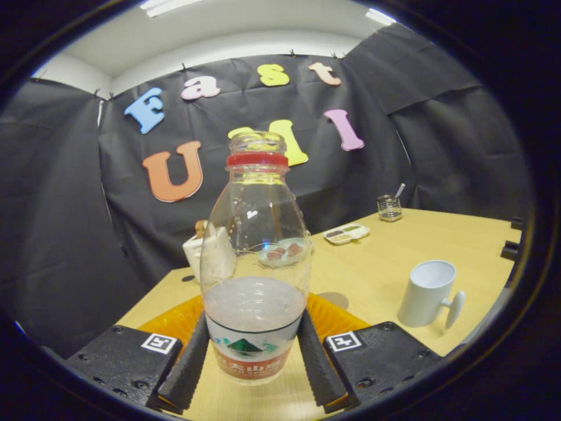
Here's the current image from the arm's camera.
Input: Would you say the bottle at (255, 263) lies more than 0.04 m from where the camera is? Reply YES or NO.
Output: YES
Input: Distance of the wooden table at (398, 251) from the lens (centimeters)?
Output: Roughly 43.0 cm
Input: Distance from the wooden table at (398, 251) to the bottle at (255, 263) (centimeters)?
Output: Roughly 49.0 cm
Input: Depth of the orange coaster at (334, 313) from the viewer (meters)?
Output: Roughly 0.099 m
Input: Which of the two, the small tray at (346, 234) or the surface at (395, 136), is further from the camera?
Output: The surface at (395, 136)
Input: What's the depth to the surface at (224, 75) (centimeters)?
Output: Roughly 85.5 cm
